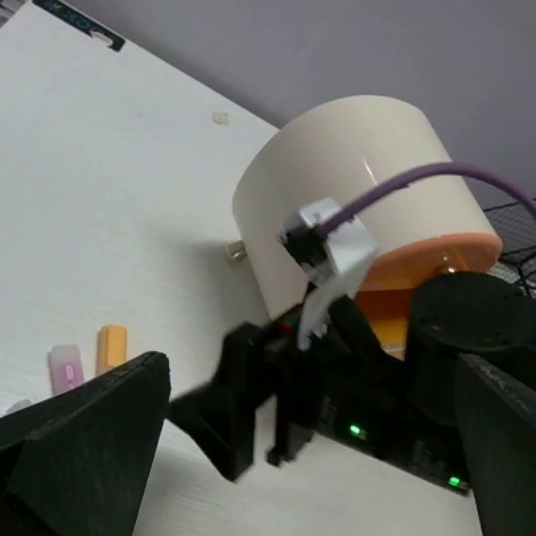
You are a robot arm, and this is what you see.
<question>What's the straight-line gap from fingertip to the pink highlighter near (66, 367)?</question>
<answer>About 37.3 centimeters from the pink highlighter near (66, 367).</answer>
